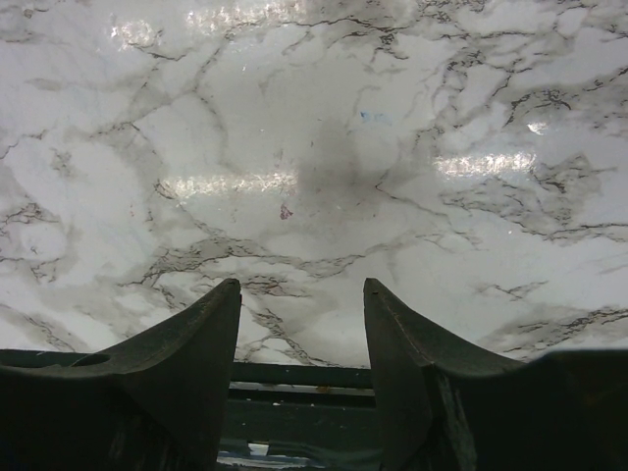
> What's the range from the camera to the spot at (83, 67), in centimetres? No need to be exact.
That's 19 cm.
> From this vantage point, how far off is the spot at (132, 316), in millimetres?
The depth is 259 mm.
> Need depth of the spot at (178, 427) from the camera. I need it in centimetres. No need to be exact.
The depth is 8 cm.
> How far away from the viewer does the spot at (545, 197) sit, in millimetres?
Its depth is about 183 mm.
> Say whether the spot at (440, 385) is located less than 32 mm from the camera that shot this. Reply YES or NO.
NO
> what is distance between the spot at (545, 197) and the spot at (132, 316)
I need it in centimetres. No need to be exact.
Best guess: 26 cm.
